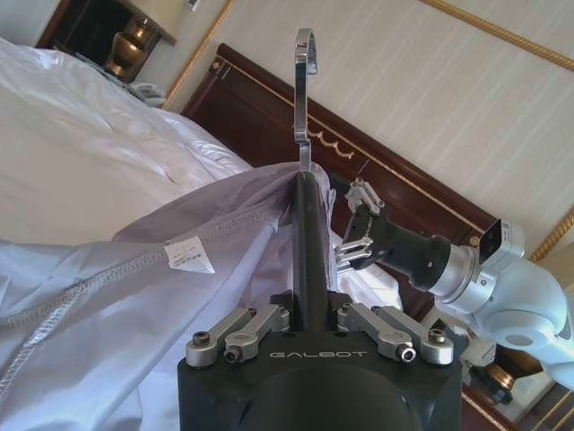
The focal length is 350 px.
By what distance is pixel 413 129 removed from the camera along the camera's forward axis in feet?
6.185

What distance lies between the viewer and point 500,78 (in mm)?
1760

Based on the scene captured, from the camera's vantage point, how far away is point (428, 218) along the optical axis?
1.768 metres

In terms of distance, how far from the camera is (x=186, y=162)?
1100 mm

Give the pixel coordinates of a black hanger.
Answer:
(306, 234)

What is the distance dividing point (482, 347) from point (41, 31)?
400.4 centimetres

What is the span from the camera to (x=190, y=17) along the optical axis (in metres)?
2.482

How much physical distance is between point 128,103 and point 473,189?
162.0 cm

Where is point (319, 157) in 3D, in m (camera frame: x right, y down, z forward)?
(0.177, -0.354, 2.008)

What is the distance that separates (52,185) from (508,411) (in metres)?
1.933

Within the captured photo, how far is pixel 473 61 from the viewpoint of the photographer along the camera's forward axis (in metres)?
1.808

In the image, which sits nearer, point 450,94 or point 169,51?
point 450,94

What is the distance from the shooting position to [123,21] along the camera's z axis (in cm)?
307.9

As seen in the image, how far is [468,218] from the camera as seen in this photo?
5.569 ft

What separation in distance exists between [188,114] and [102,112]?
118.5 cm

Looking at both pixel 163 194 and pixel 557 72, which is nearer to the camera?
pixel 163 194

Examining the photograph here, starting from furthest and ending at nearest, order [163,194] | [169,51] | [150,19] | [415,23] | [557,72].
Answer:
[169,51] → [150,19] → [415,23] → [557,72] → [163,194]

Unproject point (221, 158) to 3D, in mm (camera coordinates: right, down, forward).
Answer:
(-337, -312, 1790)
